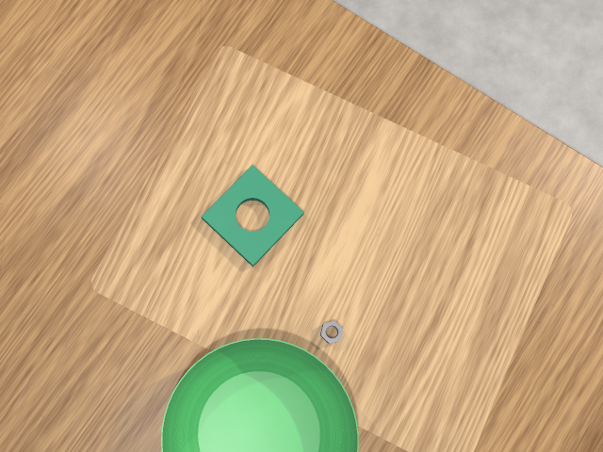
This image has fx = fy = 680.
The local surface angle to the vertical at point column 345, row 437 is 35 deg.
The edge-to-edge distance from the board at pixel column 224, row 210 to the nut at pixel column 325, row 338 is 8.8 centimeters.
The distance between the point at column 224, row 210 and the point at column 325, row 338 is 15.9 centimeters.
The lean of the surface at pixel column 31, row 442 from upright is 90 deg.
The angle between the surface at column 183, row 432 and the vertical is 48 deg.
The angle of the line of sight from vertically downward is 12 deg.
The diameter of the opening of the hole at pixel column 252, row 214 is 3.4 centimeters.
